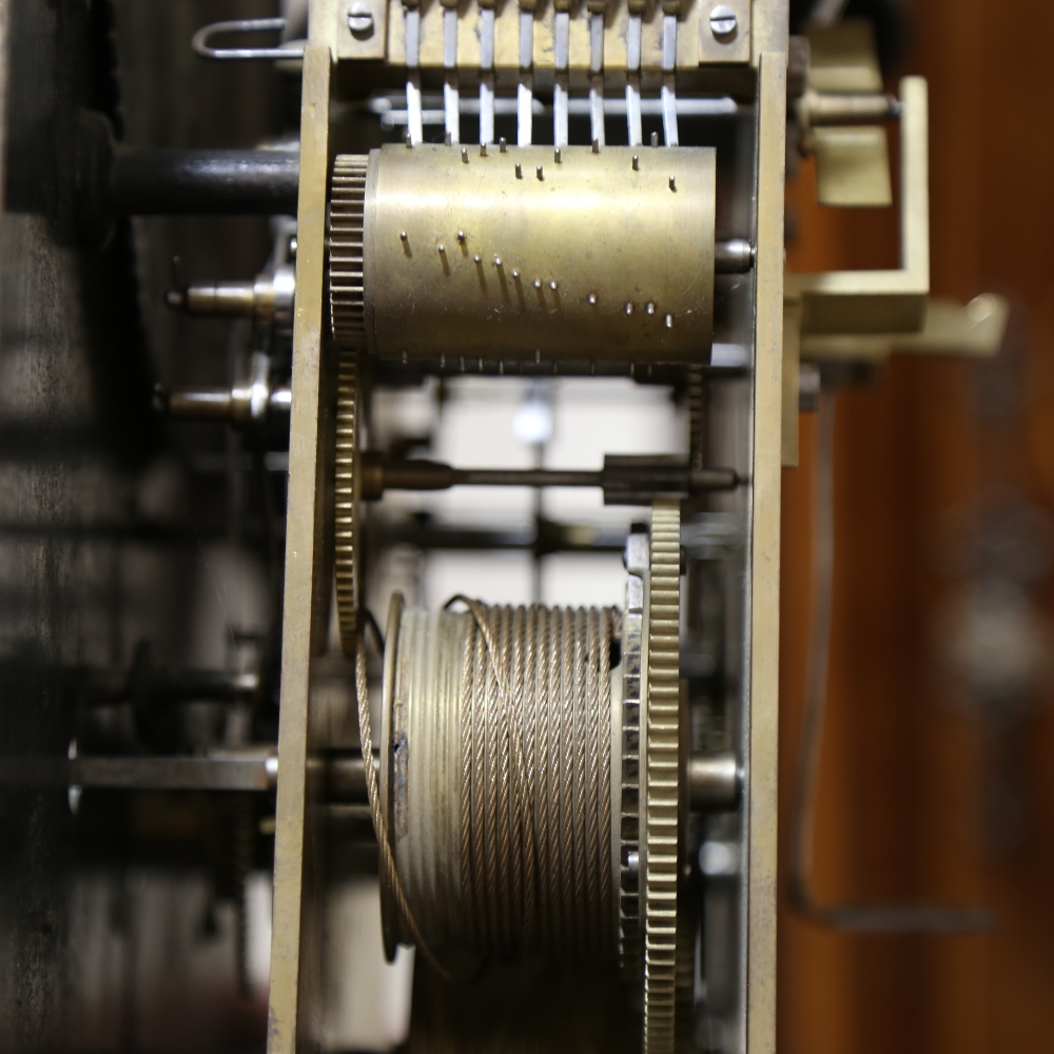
Need to know how long the brass cylinder at 540,253 is before moving on.
[a] 0.181 meters
[b] 0.076 meters
[c] 0.049 meters
[d] 0.117 meters
c
How wide does the brass bracket at 882,286 measure?
[a] 0.022 meters
[b] 0.200 meters
[c] 0.096 meters
[d] 0.046 meters
a
Estimate the actual length of the wound steel cable at 507,780.
[a] 0.013 meters
[b] 0.102 meters
[c] 0.026 meters
[d] 0.052 meters
d
I'd like the distance from the camera to the brass cylinder at 540,253.
[a] 0.136 meters
[b] 0.284 meters
b
In the real world, how wide is the wound steel cable at 507,780?
[a] 0.017 meters
[b] 0.009 meters
[c] 0.032 meters
[d] 0.005 meters
c
If you measured the brass bracket at 882,286 with a tape, what would you get along its longest side?
[a] 0.083 meters
[b] 0.021 meters
[c] 0.041 meters
c
